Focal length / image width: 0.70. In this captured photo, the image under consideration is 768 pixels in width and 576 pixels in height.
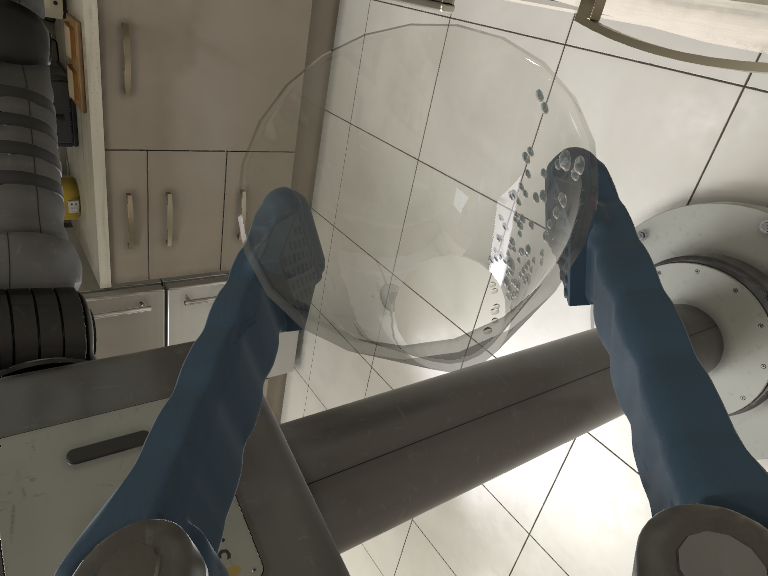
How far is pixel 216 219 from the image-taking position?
7.265 feet

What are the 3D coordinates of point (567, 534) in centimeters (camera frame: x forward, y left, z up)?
(156.7, -52.9, -71.1)

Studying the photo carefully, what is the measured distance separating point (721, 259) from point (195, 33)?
170.9 centimetres

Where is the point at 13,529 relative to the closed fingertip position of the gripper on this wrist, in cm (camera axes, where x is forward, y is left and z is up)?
(21.2, 27.8, -19.5)

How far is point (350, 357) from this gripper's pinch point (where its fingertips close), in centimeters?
227.0

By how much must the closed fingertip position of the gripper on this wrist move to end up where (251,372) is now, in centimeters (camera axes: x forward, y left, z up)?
(-4.8, 4.5, -4.2)

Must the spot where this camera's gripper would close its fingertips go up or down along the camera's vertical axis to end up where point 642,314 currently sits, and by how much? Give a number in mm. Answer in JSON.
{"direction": "down", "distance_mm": 28}

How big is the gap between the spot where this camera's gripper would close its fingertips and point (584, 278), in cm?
5.5

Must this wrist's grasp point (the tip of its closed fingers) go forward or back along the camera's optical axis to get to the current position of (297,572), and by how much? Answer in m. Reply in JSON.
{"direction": "forward", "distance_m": 0.257}

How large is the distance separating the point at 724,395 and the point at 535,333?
570 millimetres

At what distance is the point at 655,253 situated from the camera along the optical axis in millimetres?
1205

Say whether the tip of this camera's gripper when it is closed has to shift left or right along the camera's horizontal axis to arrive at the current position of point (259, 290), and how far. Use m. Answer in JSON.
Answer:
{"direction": "left", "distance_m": 0.046}

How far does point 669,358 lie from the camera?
0.095 m

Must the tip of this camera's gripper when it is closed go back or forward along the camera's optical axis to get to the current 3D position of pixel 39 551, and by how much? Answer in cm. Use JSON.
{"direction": "forward", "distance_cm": 20.8}

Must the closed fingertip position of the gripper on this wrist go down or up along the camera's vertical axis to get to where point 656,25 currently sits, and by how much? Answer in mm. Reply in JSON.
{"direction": "up", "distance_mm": 358}

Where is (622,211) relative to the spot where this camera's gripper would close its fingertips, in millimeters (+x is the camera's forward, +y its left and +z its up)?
(-40, -45, -4)

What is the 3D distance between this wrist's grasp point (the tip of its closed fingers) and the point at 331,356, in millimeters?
2417

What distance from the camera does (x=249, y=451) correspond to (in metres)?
0.492

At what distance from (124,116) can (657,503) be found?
206.9 centimetres

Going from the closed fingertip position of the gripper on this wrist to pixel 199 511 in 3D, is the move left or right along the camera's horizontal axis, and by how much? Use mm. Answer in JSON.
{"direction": "left", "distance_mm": 47}
